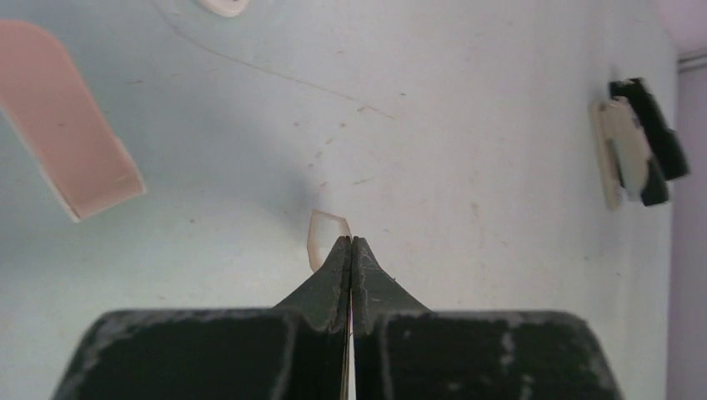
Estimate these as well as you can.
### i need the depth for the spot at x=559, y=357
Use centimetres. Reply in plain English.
In this image, the depth of the spot at x=559, y=357 is roughly 3.1 cm.

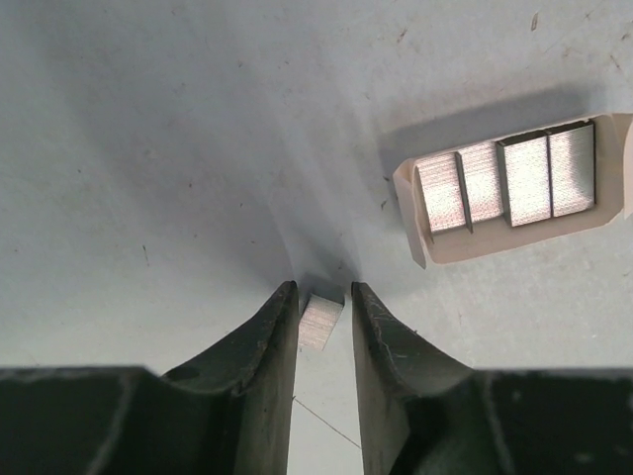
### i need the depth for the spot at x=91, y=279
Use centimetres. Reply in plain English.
In this image, the depth of the spot at x=91, y=279 is roughly 15.6 cm.

